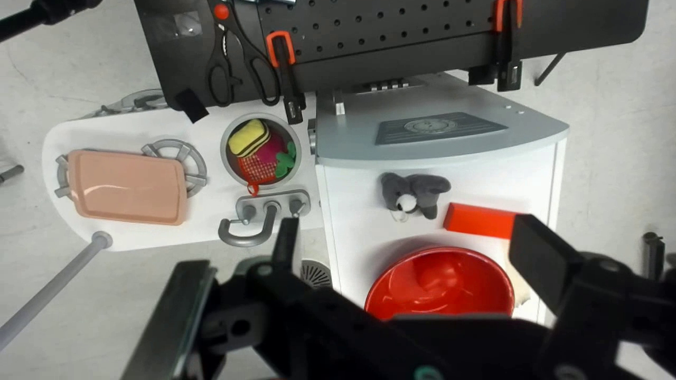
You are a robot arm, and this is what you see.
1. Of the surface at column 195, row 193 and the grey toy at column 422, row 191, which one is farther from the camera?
the surface at column 195, row 193
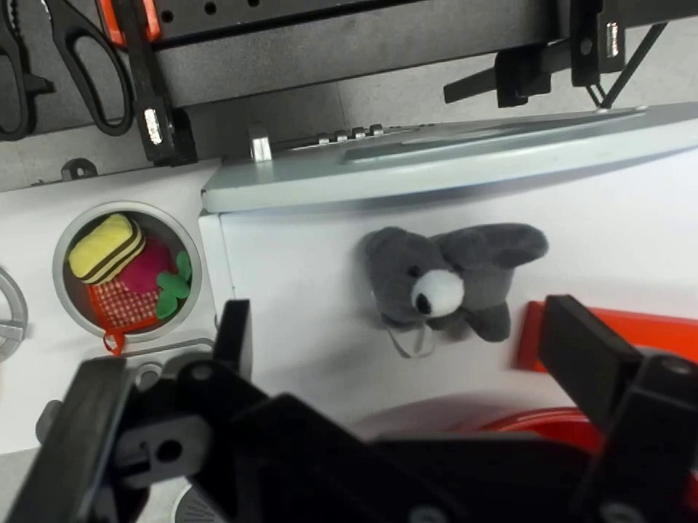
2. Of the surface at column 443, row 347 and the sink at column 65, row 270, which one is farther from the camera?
the sink at column 65, row 270
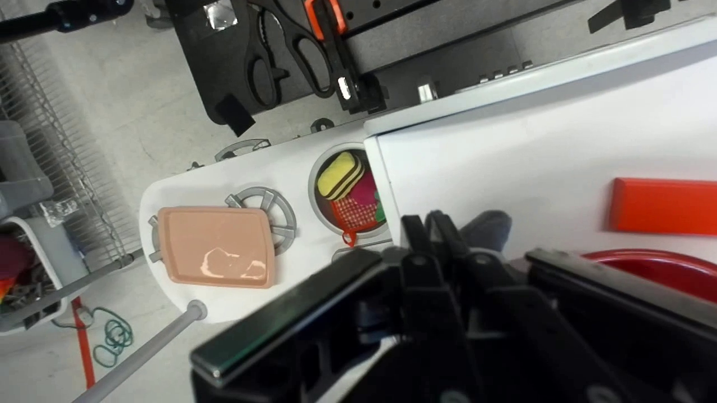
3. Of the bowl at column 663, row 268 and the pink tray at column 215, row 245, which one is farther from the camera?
the pink tray
